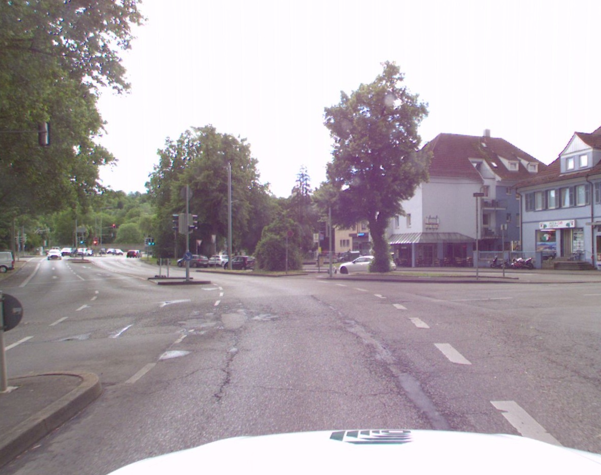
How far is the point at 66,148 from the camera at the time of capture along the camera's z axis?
97.0ft

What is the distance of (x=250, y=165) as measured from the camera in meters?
81.5

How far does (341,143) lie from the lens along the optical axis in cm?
2879

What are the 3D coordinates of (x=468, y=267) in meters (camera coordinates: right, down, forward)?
(14.74, 2.58, 41.35)

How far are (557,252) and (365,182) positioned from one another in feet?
69.7

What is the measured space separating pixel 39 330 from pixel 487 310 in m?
10.1

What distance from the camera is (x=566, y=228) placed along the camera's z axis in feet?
125

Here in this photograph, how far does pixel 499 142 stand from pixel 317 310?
49165 mm

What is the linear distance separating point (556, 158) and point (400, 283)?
27979 mm

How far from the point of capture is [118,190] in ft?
161

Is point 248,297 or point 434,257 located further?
point 434,257

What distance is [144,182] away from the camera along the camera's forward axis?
3274 inches

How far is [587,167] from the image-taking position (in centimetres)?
3600

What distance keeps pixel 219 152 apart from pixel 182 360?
61.5 metres

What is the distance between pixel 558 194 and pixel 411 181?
54.9 ft

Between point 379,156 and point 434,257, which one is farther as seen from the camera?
point 434,257

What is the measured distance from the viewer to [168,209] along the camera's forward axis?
6857 centimetres

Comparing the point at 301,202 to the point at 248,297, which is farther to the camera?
the point at 301,202

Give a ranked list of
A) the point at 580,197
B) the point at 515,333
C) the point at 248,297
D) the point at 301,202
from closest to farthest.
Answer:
the point at 515,333, the point at 248,297, the point at 580,197, the point at 301,202

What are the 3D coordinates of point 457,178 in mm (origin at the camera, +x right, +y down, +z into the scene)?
(15836, -5731, 47447)

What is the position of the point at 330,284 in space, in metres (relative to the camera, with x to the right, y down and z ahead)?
(1.49, 2.11, 22.20)

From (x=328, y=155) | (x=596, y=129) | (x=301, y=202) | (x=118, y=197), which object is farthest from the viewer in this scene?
(x=301, y=202)

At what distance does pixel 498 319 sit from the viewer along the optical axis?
33.5ft
